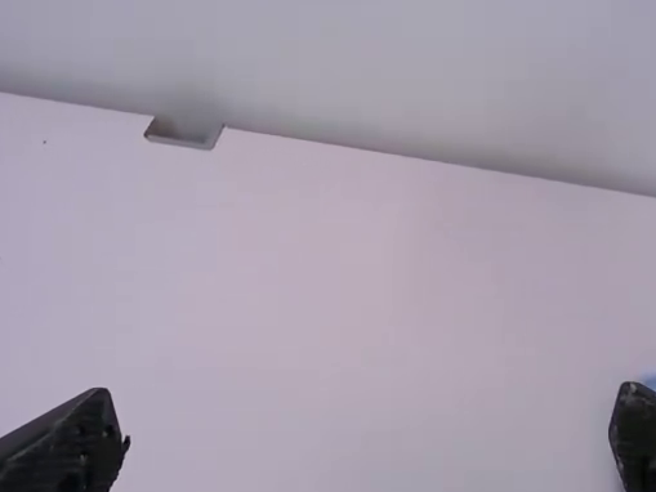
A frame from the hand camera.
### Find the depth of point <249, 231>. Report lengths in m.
It's roughly 0.390 m from the lens.

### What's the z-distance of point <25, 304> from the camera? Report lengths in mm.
Point <25, 304> sits about 355 mm away.

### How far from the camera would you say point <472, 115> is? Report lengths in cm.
Somewhere near 41.6 cm.

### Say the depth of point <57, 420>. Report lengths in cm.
Point <57, 420> sits about 8.2 cm away.

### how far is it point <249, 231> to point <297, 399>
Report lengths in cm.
Looks like 13.6 cm.

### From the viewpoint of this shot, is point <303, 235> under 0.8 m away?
Yes

